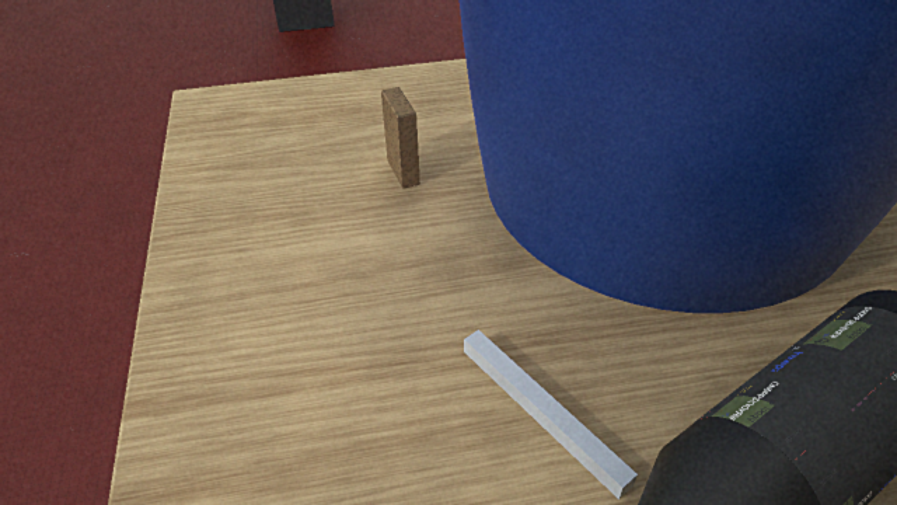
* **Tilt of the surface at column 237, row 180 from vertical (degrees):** 90 deg
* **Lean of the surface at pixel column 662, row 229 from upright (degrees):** 8 deg
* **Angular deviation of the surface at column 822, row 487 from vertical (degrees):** 52 deg
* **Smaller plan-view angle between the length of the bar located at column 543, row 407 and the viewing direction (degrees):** 39 deg
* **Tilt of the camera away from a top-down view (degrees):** 45 deg
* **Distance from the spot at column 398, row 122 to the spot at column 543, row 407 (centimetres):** 17.1 centimetres
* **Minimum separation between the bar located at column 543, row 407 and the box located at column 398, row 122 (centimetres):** 11.9 centimetres
